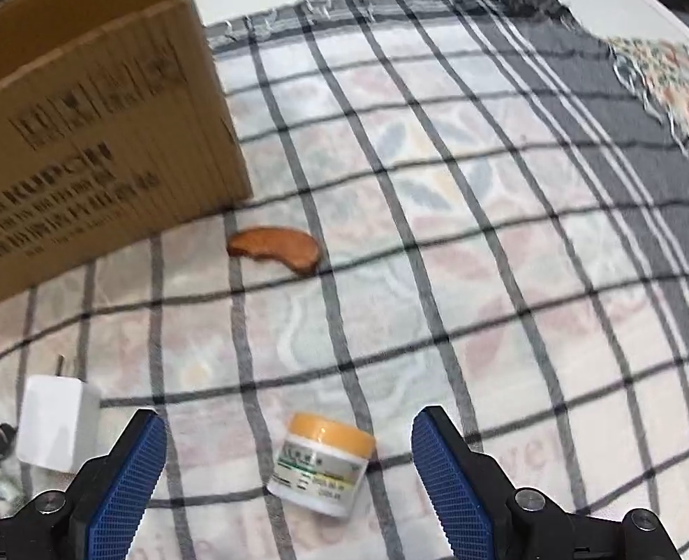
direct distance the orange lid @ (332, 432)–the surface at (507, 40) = 0.392m
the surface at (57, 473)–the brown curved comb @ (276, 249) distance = 0.189m
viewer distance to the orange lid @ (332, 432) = 0.172m
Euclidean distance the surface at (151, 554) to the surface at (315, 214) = 0.221m
